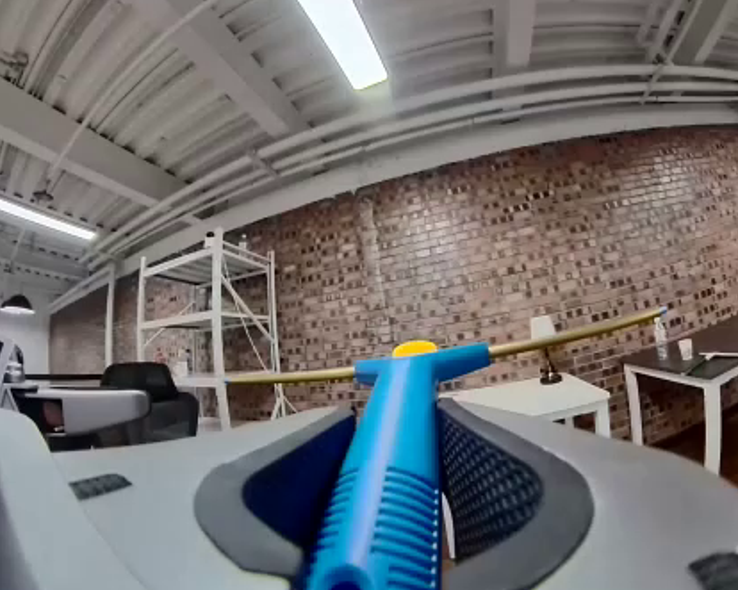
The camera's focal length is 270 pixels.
[request] Which object lies further away from the lens, the surface at column 500, row 245 or the surface at column 369, row 289?
[reply] surface at column 369, row 289
[request] How far does the camera sit from the surface at column 421, row 154? Answer in meters. Roughly is fine. Digits only.
[reply] 1.9
[request] Find which of the surface at column 587, row 246 and the surface at column 155, row 225 lies farther from the camera.
[reply] surface at column 155, row 225
[request] Depth of the surface at column 225, row 189 from the viewer? Answer in meters. Roughly is fine. Digits only.
[reply] 2.2
[request] What's the camera depth reading for the surface at column 248, row 138? Answer in meters. Roughly is fine. Digits only.
[reply] 2.0
[request] What's the distance between the surface at column 248, row 138 and the surface at column 155, row 225? Answer in meters. Roughly is fine. Digits only.
[reply] 1.4
[request] How far do you reckon the surface at column 421, row 154 is from the surface at column 587, row 246? Answer in meters. Roughly is fine. Digits only.
[reply] 1.4
[request] how far apart the surface at column 225, row 189 and the surface at column 500, row 245
Answer in meters. Roughly is fine. Digits only.
[reply] 2.3
